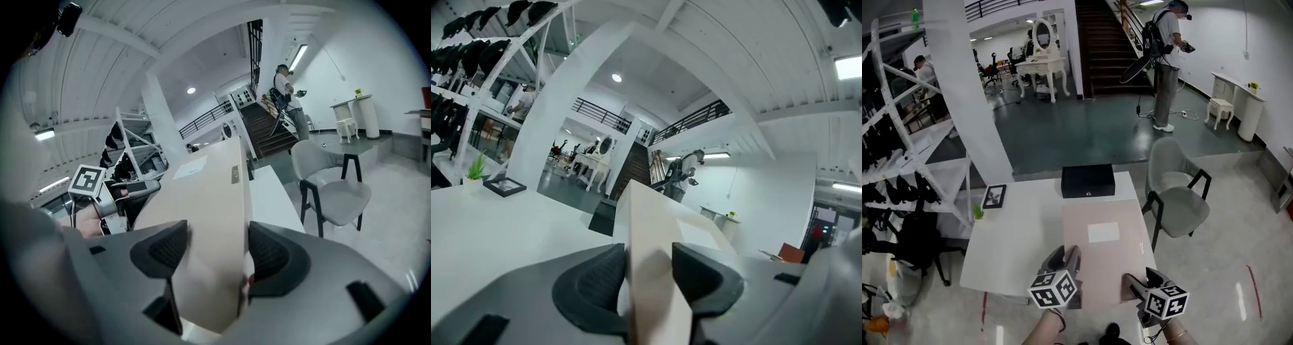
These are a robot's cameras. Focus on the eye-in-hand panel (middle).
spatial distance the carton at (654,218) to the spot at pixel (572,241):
1.1 feet
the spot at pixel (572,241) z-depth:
1.0 feet
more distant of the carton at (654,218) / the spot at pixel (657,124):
the spot at pixel (657,124)
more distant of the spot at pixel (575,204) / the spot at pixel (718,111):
the spot at pixel (718,111)
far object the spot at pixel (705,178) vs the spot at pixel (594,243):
the spot at pixel (705,178)
